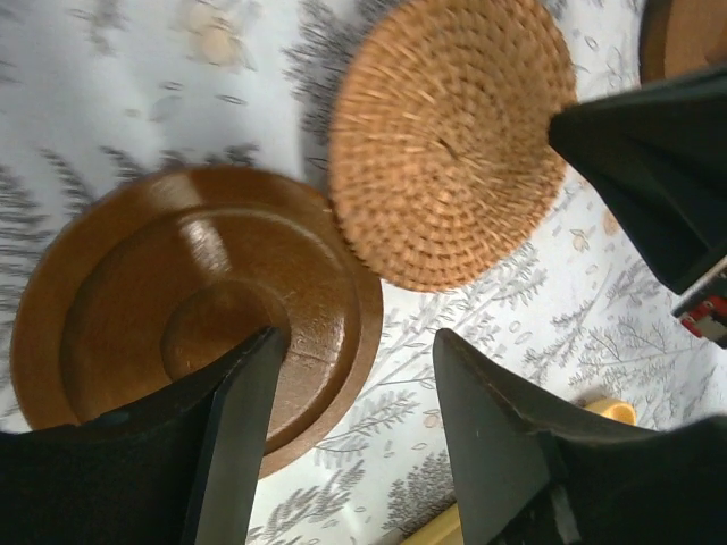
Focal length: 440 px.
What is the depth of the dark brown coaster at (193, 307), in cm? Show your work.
Physical span: about 10.7 cm
Edges: (33, 276), (376, 346)
Span in pixels = sqrt((376 - 33)^2 + (346 - 276)^2) = 350 px
Depth = focal length * physical span / span in pixels = 440 * 10.7 / 350 = 13.5 cm
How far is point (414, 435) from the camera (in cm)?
20.8
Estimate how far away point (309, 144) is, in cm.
14.0
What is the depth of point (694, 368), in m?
0.351
